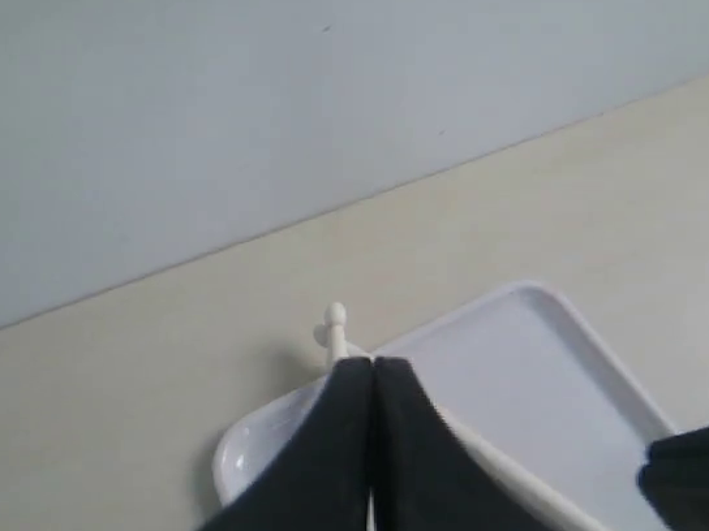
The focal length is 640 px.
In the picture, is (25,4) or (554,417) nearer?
(25,4)

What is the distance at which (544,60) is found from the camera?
47.4cm

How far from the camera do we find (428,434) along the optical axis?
8.9 centimetres

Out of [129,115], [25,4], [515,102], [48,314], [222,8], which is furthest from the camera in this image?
[515,102]

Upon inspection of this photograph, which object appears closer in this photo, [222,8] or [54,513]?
[222,8]

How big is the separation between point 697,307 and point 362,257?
9.55 inches

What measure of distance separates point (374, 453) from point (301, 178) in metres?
0.385

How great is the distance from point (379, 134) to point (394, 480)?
0.407 m

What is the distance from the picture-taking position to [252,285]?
47.3cm

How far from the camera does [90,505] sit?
1.282ft

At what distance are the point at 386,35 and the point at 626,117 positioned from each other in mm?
281

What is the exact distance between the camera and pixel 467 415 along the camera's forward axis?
0.413m

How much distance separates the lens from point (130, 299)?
18.42 inches

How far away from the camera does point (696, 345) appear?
44.0 cm

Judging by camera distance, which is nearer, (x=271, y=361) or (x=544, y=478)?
(x=544, y=478)

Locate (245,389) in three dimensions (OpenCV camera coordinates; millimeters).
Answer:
(-71, 81, 428)

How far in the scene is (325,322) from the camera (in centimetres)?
43.3

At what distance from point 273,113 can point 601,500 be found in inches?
12.15

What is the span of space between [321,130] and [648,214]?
0.881 ft

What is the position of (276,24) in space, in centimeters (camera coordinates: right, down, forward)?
(-4.3, -13.5, 35.5)

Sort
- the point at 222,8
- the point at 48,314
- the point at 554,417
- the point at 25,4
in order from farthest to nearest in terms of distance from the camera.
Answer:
the point at 48,314, the point at 554,417, the point at 222,8, the point at 25,4

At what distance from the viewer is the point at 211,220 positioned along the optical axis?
1.537 ft

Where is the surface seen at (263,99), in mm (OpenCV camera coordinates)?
(-56, -103, 397)
